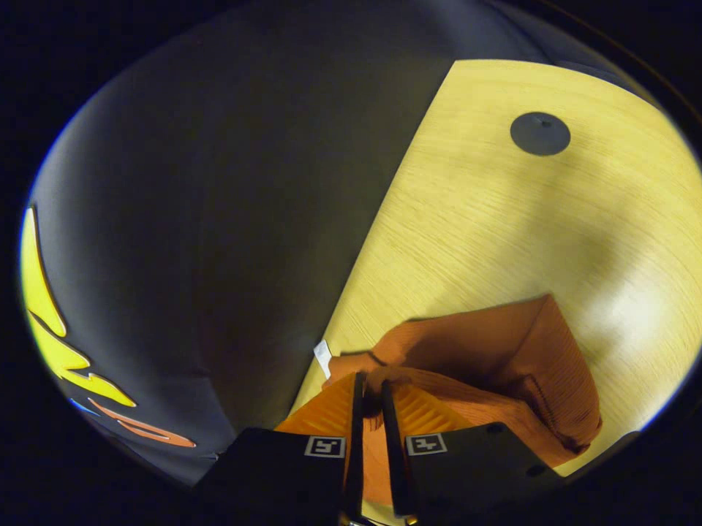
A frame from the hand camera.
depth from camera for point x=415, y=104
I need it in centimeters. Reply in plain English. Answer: Measured from the camera, point x=415, y=104 is 22.4 centimeters away.
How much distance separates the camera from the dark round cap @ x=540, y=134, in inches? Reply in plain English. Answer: The dark round cap @ x=540, y=134 appears at a camera distance of 5.1 inches.
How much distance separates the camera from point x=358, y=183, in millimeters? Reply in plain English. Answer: Point x=358, y=183 sits 251 millimeters from the camera.
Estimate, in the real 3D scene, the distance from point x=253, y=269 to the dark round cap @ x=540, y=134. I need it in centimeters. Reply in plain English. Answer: The real-world distance between point x=253, y=269 and the dark round cap @ x=540, y=134 is approximately 32.2 centimeters.
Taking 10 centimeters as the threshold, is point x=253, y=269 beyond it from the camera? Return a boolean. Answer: true
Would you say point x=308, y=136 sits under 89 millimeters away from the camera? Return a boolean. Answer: false
